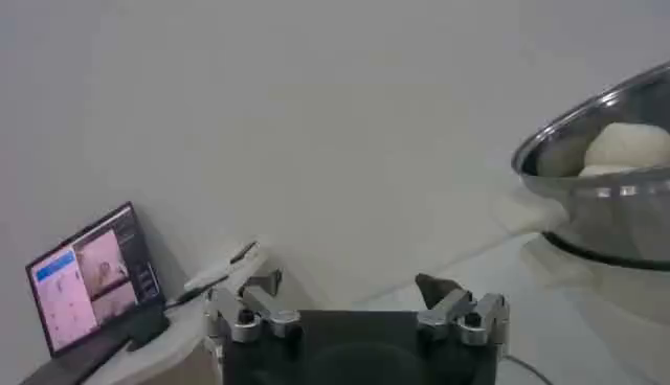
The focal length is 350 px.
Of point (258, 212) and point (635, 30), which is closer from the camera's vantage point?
point (635, 30)

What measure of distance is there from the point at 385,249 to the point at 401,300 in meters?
0.11

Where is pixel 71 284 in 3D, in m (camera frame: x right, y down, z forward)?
(-0.632, 0.221, 0.829)

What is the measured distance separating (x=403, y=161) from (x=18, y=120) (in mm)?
882

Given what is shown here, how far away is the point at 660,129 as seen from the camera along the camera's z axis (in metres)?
0.35

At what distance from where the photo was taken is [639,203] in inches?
8.63

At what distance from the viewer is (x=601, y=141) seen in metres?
0.36

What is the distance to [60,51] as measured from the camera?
74.0 centimetres

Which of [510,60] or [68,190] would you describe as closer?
[510,60]

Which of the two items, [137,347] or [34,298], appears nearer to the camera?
[137,347]

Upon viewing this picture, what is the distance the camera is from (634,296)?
0.870 ft

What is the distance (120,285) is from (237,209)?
329mm

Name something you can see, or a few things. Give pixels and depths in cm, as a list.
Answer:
- pot (607,178): 22.7 cm
- bun (627,144): 34.1 cm

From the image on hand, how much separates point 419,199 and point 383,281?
0.20 metres

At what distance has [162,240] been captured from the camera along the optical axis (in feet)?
2.64

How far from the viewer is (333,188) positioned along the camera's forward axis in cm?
70.8

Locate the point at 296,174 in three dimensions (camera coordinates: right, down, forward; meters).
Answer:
(-0.074, -0.039, 0.714)

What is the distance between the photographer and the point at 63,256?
838mm
